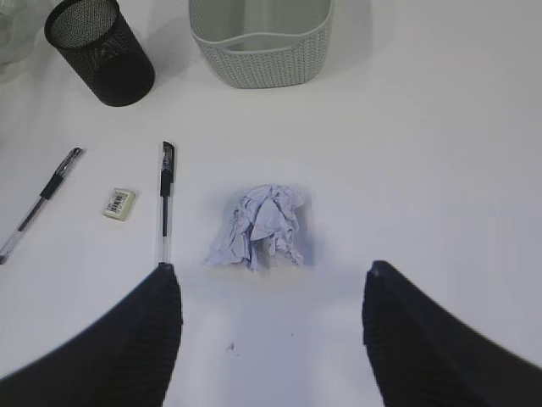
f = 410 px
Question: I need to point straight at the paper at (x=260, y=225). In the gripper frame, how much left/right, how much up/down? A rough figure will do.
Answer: The sideways and vertical offset from the gripper's axis to the paper at (x=260, y=225) is 4 mm to the left and 118 mm down.

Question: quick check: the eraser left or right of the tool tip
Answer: I'm going with left.

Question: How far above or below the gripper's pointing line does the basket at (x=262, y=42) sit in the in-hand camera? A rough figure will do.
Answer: A correction of 33 mm up.

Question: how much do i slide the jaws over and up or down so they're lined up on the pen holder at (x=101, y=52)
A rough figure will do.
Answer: Shift it 168 mm to the left and 21 mm up.

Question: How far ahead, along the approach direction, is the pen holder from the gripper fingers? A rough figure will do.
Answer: 363 mm forward.

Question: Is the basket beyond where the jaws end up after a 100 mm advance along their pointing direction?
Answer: yep

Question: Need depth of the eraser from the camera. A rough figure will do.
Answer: Roughly 448 mm.

